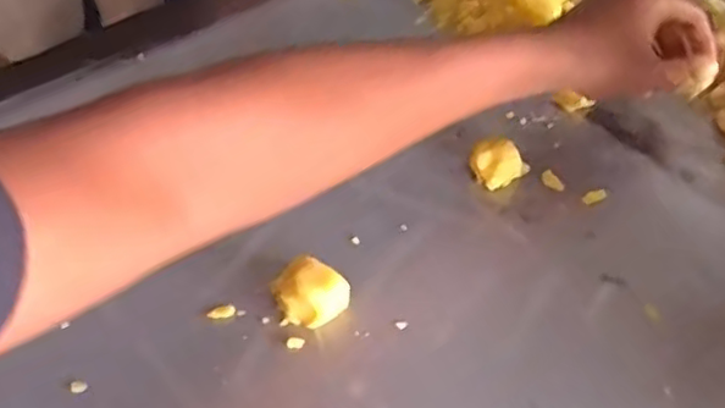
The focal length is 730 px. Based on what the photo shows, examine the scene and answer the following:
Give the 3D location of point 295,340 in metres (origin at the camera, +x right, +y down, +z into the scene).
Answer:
(-0.035, 0.071, 0.380)

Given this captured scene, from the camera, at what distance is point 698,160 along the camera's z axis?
0.49 m

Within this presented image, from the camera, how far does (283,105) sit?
12.21 inches

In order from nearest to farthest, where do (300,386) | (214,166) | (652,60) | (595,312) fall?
(214,166), (300,386), (595,312), (652,60)

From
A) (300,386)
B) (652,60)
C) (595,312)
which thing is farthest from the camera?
(652,60)

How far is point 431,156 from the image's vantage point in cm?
46.9

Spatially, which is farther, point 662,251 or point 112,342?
point 662,251

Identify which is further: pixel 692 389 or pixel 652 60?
pixel 652 60

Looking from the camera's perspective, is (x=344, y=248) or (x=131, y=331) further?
(x=344, y=248)

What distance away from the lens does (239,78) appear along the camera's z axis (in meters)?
0.30

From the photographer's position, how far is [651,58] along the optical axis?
0.45m

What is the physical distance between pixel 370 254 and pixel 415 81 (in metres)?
0.11

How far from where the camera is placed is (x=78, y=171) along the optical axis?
0.798 ft

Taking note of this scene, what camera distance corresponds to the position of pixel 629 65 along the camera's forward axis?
44.0cm

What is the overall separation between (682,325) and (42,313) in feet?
1.06

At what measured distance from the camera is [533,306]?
0.40 m

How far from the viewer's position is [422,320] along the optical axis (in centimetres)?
39.1

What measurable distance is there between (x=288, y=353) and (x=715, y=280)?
9.67 inches

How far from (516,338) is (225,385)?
0.505ft

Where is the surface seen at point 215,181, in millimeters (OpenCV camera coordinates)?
(-58, -9, 287)

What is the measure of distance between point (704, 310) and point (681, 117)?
167 mm

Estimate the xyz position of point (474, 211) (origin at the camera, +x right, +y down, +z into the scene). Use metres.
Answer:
(0.069, 0.005, 0.449)
